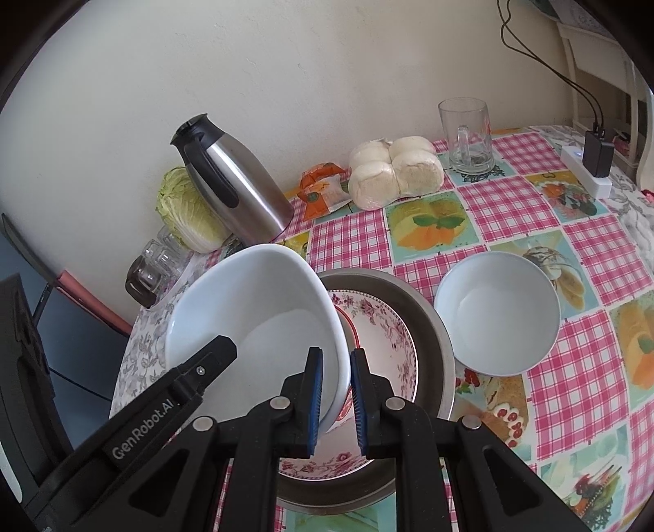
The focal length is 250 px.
Along the optical axis, point (275, 327) is offset behind point (244, 425) by 101 millimetres.
The distance from the camera to point (350, 498) comes out to 132 millimetres.
Point (349, 452) sits 172 millimetres from the camera.
Of point (358, 481) and point (278, 453), the one farther from the camera is point (358, 481).
